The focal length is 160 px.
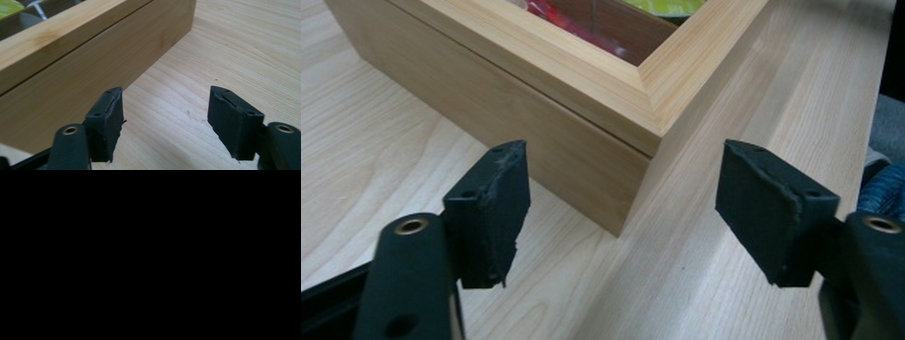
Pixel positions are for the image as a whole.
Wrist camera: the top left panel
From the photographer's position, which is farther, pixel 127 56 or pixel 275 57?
pixel 275 57

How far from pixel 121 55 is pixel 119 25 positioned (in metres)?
0.028

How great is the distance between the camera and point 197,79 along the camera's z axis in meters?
0.177

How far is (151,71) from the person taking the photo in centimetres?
18.7

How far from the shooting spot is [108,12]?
0.107 meters

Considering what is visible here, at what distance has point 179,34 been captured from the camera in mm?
208

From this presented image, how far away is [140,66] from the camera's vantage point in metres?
0.173

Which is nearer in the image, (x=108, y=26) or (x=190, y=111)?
(x=108, y=26)

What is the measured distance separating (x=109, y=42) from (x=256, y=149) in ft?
0.367

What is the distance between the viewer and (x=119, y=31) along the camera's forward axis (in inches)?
4.86

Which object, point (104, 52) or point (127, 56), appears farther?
point (127, 56)

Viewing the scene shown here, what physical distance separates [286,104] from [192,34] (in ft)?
0.446

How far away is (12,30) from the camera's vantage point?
12.4cm

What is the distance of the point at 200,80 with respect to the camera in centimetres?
17.6

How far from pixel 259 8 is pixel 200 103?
0.217m

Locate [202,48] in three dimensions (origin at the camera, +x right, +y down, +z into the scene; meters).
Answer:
(0.068, -0.048, 0.206)

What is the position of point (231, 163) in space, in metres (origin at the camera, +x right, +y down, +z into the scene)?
(0.065, 0.063, 0.125)
